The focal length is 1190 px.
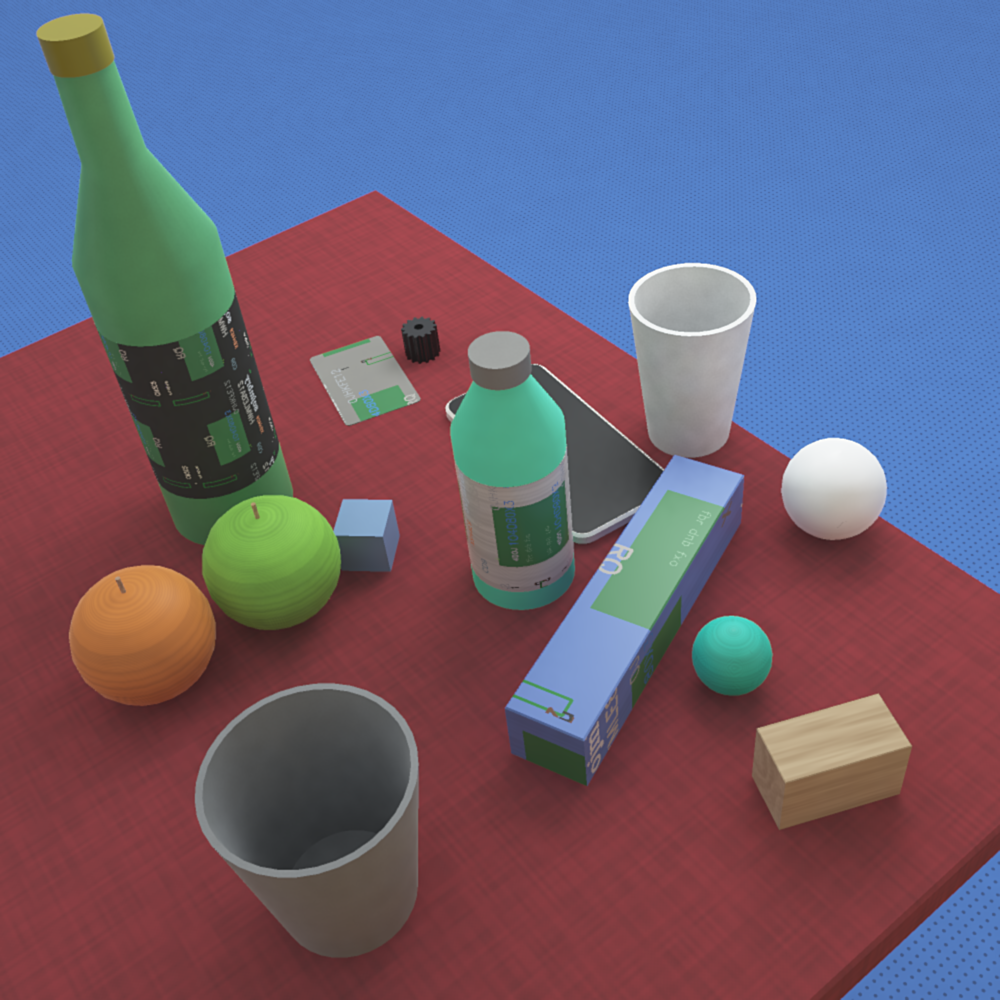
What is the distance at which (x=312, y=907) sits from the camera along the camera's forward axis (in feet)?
1.553

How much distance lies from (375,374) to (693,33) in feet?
7.071

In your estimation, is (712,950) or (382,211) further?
(382,211)

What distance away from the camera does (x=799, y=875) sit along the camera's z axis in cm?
53.2

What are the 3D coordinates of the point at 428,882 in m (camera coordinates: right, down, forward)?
(-0.033, 0.176, 0.546)

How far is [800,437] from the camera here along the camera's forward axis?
5.494ft

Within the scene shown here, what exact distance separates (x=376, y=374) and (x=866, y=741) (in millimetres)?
433

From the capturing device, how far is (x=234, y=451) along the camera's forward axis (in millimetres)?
675

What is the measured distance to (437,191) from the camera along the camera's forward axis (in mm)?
2270

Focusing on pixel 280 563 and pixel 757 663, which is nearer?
pixel 757 663

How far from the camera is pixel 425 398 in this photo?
2.636ft

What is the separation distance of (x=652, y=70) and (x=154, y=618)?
2.258 meters

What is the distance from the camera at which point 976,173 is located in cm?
213.9

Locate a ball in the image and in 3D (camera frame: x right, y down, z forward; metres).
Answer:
(732,655), at (0.114, 0.076, 0.579)

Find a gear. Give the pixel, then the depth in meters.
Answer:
(421, 340), 0.820 meters

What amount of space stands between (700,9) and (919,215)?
1.003 metres

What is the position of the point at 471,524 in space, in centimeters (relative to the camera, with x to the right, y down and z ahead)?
(-1.5, 1.3, 63.0)

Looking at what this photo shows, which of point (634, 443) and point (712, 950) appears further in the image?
point (634, 443)

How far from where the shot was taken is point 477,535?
63.1cm
